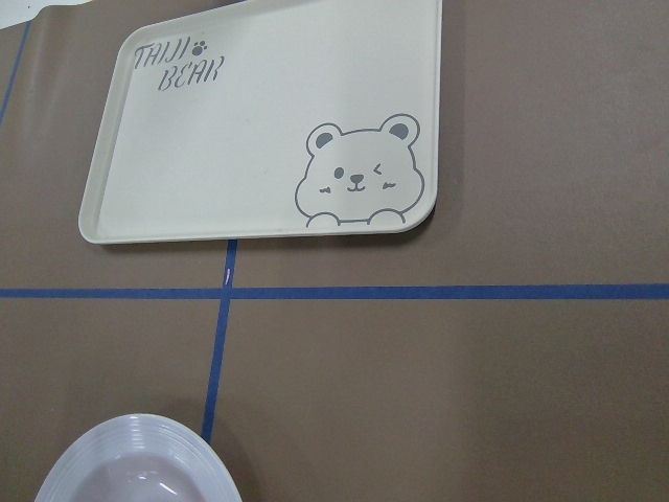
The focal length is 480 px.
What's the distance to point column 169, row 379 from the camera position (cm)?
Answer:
Estimated at 43.3 cm.
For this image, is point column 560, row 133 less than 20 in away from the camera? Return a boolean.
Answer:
True
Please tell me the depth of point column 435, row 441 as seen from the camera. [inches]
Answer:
Somewhere near 13.3 in.
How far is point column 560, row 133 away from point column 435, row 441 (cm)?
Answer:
Estimated: 24.6 cm.
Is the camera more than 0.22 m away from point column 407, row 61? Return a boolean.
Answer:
True
